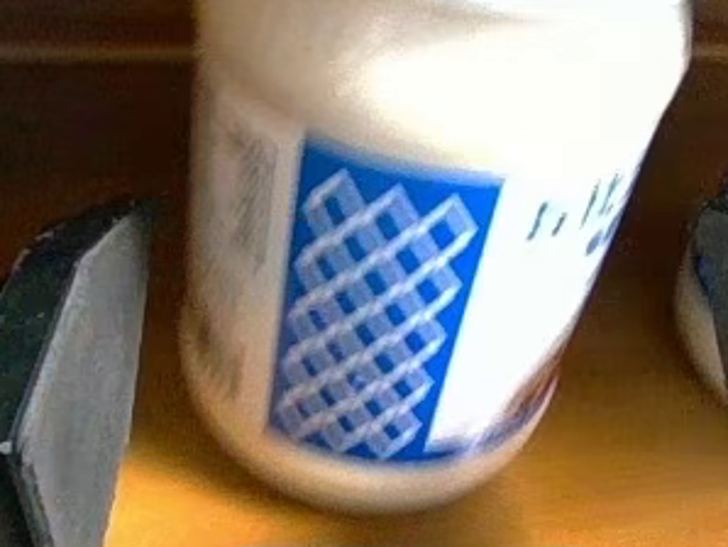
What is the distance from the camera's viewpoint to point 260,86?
10.5 cm

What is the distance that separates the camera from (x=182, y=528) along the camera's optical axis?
5.36 inches

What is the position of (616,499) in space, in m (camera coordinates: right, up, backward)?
(0.038, -0.034, -0.147)

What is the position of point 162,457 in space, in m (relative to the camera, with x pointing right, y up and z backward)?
(-0.029, -0.027, -0.144)

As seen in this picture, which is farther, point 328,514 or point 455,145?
point 328,514

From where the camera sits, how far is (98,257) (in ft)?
0.297

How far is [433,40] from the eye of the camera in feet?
0.314

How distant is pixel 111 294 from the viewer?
0.308 ft

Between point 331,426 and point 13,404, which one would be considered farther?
point 331,426

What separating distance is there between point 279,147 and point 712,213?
52 millimetres

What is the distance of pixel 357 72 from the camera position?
98 millimetres

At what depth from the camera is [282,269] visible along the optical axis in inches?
4.64

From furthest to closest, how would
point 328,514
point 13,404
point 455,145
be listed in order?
point 328,514, point 455,145, point 13,404

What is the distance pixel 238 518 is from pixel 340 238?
0.049 m

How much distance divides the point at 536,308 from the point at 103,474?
5.7 centimetres

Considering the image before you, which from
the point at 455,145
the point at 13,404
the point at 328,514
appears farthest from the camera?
the point at 328,514

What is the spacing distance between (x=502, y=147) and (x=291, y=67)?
24 millimetres

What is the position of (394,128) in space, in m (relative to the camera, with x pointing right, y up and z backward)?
(0.003, 0.015, -0.100)

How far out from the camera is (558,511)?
0.145 metres

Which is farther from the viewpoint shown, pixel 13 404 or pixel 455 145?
pixel 455 145

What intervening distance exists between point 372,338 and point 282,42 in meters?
0.039

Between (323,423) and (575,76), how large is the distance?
0.058 metres

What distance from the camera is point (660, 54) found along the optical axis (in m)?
0.113
